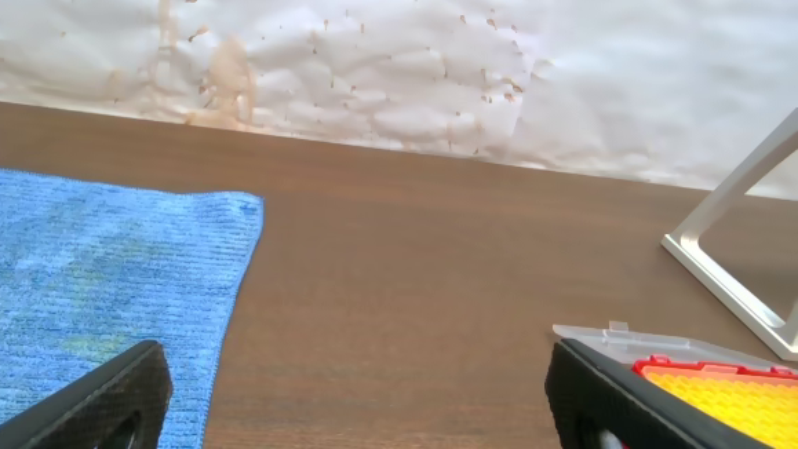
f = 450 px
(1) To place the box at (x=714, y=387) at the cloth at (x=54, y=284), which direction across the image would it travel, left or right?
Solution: left
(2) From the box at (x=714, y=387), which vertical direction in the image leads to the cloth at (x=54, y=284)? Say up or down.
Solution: up
